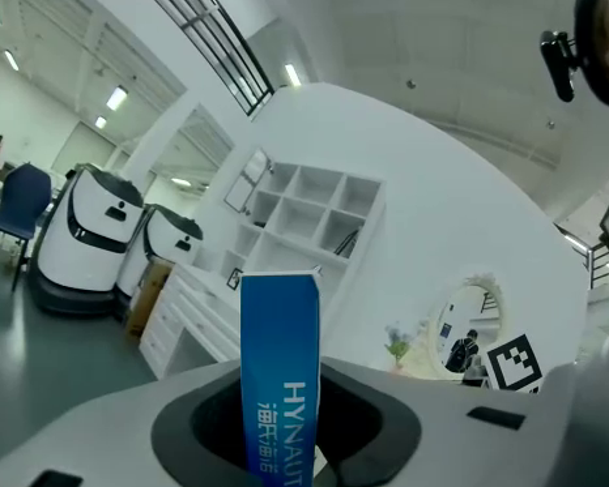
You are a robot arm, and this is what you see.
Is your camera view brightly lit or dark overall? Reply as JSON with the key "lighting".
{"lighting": "brightly lit"}
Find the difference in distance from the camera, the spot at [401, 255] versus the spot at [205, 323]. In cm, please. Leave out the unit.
63.5
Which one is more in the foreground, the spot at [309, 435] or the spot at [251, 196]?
spot at [309, 435]
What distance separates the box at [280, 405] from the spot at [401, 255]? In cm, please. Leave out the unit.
144.4
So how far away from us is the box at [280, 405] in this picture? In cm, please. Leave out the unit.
6.5
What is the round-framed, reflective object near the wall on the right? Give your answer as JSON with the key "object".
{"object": "mirror"}
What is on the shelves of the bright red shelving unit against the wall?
The shelving unit is white, not red; a few dark items are on it.
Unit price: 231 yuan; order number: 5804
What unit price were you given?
231 yuan
